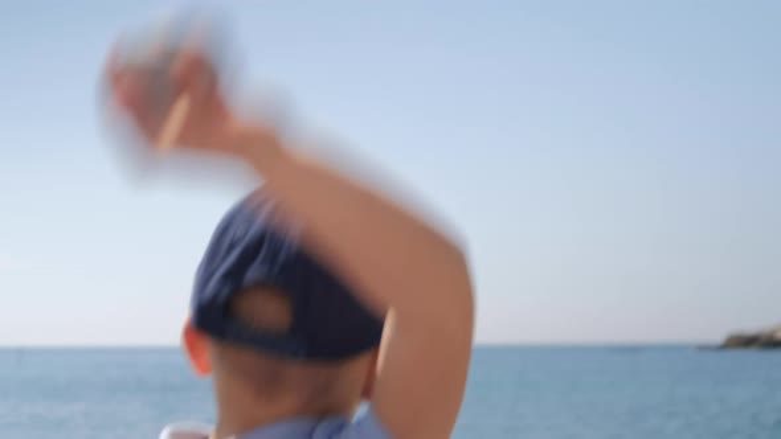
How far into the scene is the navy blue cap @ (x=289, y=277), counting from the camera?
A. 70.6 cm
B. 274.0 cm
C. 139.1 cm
C. 139.1 cm
